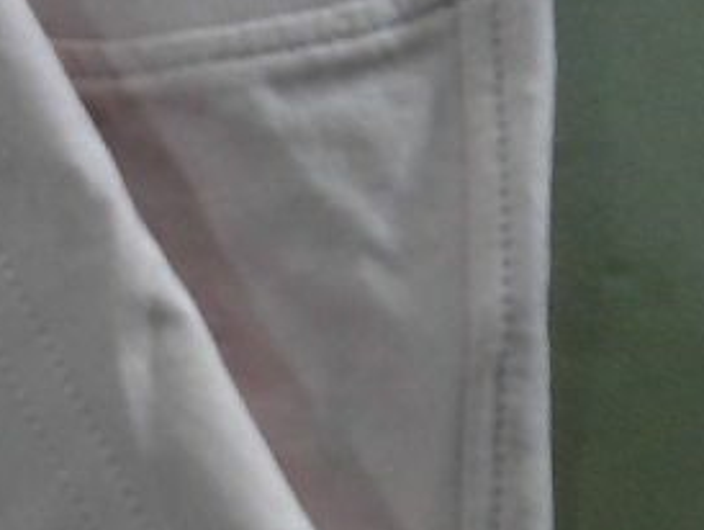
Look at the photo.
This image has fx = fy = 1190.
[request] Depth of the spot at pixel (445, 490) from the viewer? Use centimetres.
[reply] 14.6 cm
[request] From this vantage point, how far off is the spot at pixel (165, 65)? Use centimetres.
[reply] 14.8 cm
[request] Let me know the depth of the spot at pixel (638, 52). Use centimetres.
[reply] 15.0 cm
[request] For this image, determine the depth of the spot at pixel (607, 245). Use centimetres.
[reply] 14.9 cm
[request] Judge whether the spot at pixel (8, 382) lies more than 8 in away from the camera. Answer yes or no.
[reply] no
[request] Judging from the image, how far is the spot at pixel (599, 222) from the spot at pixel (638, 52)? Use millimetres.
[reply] 22 mm
